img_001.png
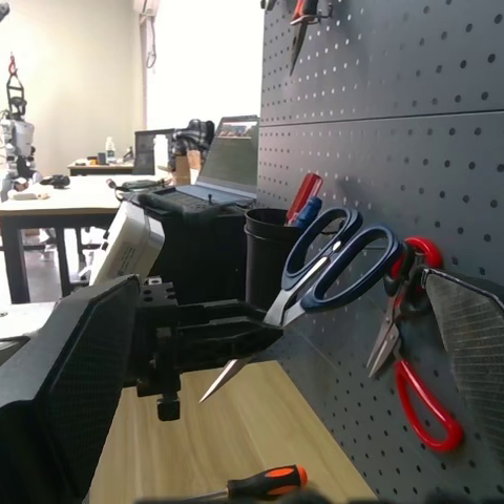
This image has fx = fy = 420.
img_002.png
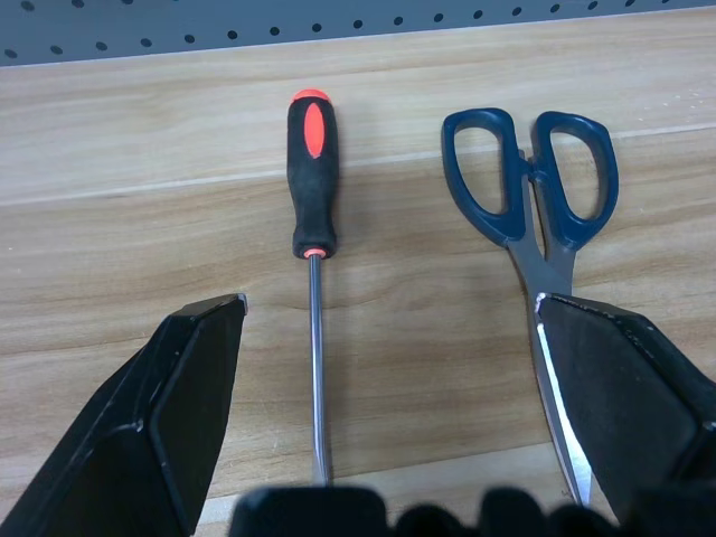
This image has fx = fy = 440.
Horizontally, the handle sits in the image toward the right.
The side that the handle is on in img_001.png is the right.
